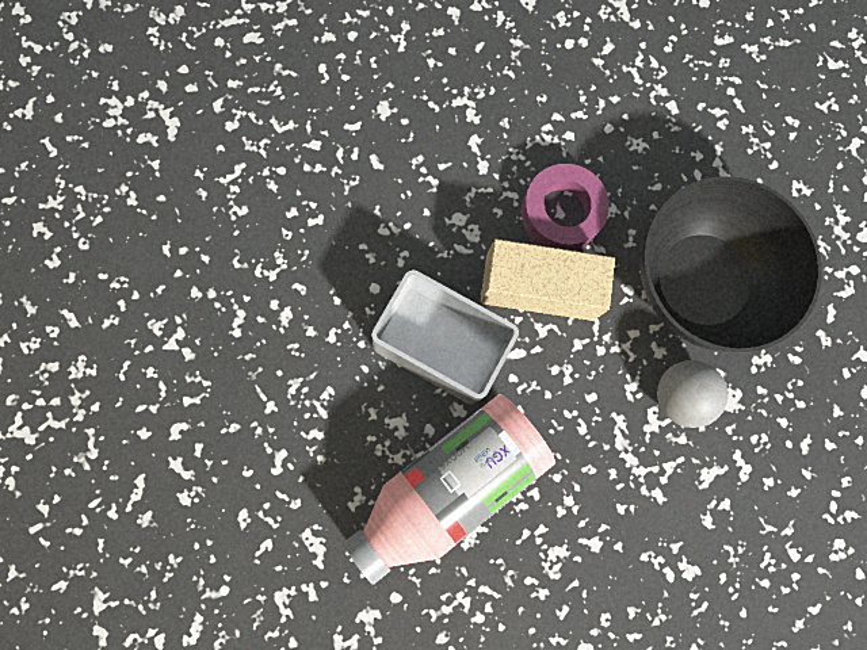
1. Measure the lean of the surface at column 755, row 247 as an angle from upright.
42°
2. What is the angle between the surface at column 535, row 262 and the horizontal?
0°
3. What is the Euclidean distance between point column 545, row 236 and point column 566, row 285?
4 cm
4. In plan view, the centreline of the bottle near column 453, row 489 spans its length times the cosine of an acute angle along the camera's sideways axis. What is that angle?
38°
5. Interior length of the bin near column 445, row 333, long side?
7 cm
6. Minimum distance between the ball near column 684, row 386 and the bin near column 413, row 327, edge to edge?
10 cm
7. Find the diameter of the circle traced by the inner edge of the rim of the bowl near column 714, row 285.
11 cm
